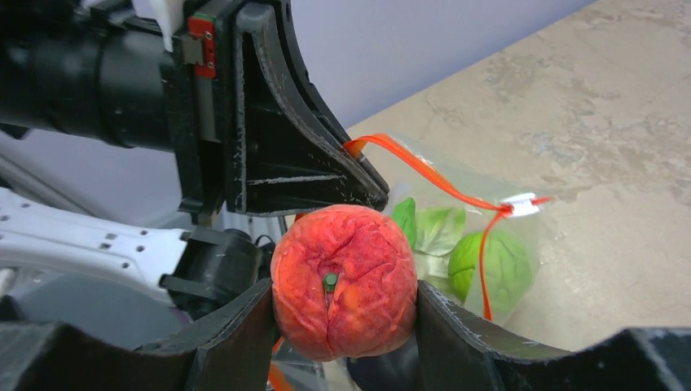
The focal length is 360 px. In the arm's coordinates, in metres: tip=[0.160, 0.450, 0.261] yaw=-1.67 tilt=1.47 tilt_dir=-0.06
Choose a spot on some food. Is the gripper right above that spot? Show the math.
Food: pixel (344, 244)
Going straight down, the gripper lands at: (346, 287)
Gap right in the image ≈ 0.009 m
Gap up in the image ≈ 0.001 m
Image right, in the arm's axes = (cos(yaw), sin(yaw)) = (cos(-1.67), sin(-1.67)) = (-0.099, -0.995)
Image up, in the arm's axes = (-sin(yaw), cos(yaw)) = (0.995, -0.099)
Move = gap right × image right + gap up × image up = 0.009 × (-0.099, -0.995) + 0.001 × (0.995, -0.099) = (0.000, -0.009) m
New position = tip + move = (0.160, 0.450) + (0.000, -0.009) = (0.160, 0.441) m
Distance to move = √(0.000² + (-0.009)²) = 0.009 m
Lined up (within 0.02 m)? 0.009 < 0.02, so yes
